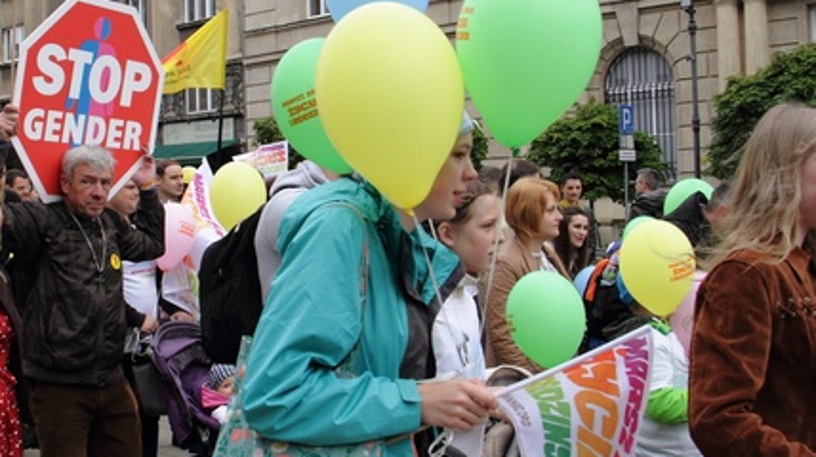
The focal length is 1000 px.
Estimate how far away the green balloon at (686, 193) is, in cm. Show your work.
Opposite edges: (663, 207), (713, 186)
Real size: about 37.0 cm
Apparent size = sqrt((713 - 663)^2 + (207 - 186)^2) = 54 px
Depth = focal length * real size / apparent size = 1000 * 37.0 / 54 = 685.2 cm
